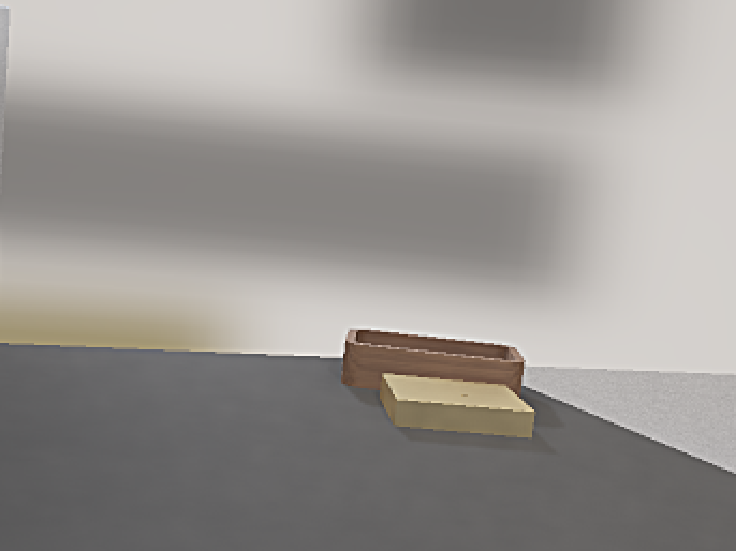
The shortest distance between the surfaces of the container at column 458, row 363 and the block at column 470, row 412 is 2 centimetres.
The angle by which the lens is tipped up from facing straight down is 85°.
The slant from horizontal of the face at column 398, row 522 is 0°.
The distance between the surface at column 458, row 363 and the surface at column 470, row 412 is 13 centimetres.
